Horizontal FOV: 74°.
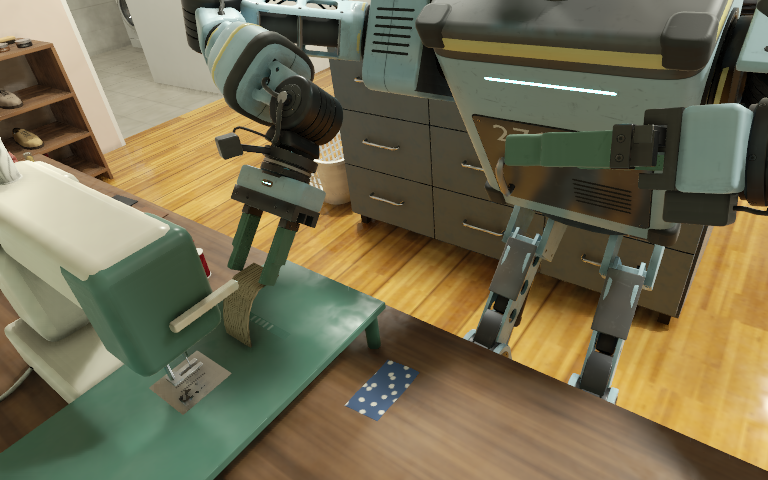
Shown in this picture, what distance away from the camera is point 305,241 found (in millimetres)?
2328

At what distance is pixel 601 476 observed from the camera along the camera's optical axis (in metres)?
0.542

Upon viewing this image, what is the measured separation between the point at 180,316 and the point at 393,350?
31.3 cm

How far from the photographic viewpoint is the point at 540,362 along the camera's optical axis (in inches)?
64.10

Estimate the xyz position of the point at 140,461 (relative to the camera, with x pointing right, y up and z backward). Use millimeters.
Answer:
(-253, -230, -525)

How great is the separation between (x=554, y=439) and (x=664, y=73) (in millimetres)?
422

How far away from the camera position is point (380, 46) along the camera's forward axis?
77.0 cm

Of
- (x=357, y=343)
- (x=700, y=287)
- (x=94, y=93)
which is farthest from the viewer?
(x=94, y=93)

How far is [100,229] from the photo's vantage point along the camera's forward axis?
49.7 cm

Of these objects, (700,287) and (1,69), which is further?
(1,69)

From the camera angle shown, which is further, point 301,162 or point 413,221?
point 413,221

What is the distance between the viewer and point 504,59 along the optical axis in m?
0.636

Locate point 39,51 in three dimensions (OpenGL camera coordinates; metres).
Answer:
(-1.871, 1.024, -2.746)

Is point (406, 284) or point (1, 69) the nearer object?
point (406, 284)

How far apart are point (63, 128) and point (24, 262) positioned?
2.941m

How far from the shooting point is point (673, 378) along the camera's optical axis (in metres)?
1.530

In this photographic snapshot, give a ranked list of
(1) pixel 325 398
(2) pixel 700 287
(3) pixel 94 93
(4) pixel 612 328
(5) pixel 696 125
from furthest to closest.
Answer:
(3) pixel 94 93
(2) pixel 700 287
(4) pixel 612 328
(1) pixel 325 398
(5) pixel 696 125

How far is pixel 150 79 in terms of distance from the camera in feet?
15.960

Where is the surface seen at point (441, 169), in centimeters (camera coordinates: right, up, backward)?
(21.6, 26.4, -189.7)

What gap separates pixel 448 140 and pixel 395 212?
472 mm

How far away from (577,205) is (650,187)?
0.602m

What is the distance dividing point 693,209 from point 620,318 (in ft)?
2.313

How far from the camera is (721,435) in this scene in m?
1.367
